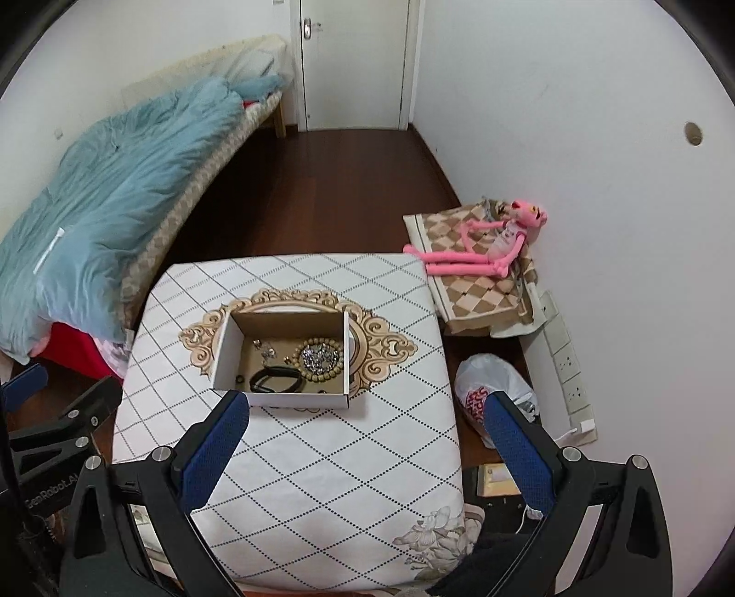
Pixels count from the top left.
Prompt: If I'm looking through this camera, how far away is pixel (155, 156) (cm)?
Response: 63.8 centimeters

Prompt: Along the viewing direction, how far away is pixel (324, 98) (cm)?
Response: 181.8 centimeters

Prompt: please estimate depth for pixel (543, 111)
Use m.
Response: 0.544 meters

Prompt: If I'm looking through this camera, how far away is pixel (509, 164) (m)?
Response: 0.812 meters

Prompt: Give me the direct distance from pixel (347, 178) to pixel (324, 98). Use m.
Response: 1.017 meters

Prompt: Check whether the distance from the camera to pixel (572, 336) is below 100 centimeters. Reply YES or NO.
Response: YES

